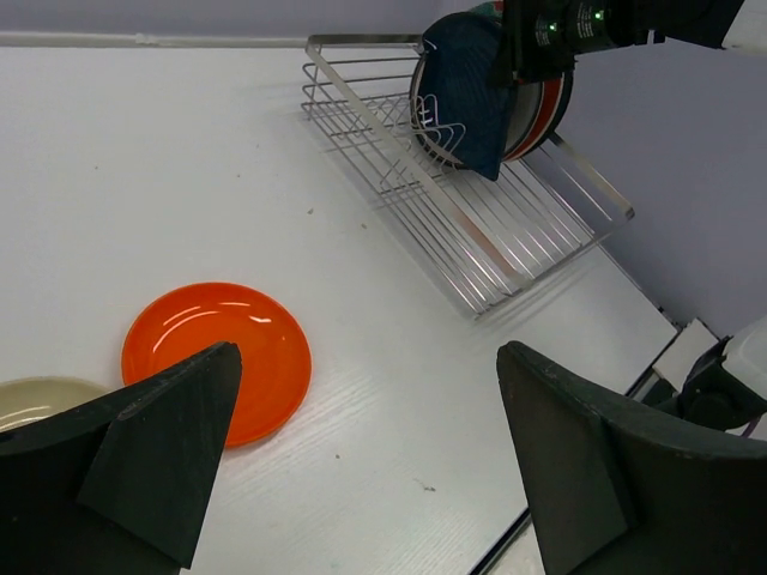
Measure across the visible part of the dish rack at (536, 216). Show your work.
Real size ≈ 44.0 cm
Edge pixels: (325, 36), (558, 269)
Size in pixels = √((558 - 325)² + (269 - 36)²) = 330 px
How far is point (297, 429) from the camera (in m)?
0.396
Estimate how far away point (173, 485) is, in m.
0.104
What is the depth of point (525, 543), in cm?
42.3
